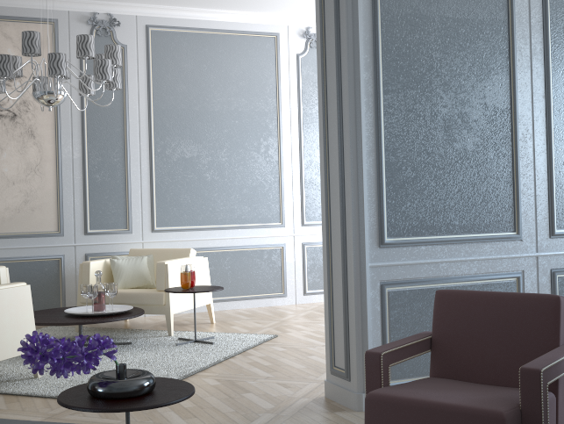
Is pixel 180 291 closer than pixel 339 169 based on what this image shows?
No

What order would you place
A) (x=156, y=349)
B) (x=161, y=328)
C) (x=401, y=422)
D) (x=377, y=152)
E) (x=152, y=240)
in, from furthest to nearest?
(x=152, y=240)
(x=161, y=328)
(x=156, y=349)
(x=377, y=152)
(x=401, y=422)

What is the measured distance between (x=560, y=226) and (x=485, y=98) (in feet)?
2.58

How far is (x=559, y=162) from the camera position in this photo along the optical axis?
4.03 meters

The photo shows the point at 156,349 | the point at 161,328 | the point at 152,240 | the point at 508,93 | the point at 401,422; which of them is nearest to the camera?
the point at 401,422

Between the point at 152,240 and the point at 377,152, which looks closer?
the point at 377,152

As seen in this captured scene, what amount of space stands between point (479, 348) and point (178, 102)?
4.80 m

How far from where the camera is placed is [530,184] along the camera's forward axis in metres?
3.95

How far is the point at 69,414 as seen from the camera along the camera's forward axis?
11.9 ft

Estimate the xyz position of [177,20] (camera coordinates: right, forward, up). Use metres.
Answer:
(-0.94, 6.97, 1.73)

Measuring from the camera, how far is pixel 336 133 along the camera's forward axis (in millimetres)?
3672

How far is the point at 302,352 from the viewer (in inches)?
197

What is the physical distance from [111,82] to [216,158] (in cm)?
193

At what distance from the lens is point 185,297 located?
5946 mm

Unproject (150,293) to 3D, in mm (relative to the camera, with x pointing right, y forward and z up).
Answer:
(-977, 5757, -605)

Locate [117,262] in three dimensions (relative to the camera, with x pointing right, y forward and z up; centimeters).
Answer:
(-131, 616, -40)

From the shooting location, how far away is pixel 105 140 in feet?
22.0

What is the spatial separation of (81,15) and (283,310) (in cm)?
314

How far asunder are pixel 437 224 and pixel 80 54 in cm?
253

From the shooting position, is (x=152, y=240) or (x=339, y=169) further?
(x=152, y=240)

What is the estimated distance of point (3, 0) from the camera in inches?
250

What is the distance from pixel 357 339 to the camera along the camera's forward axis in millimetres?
3566

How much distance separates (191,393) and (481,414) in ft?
2.75
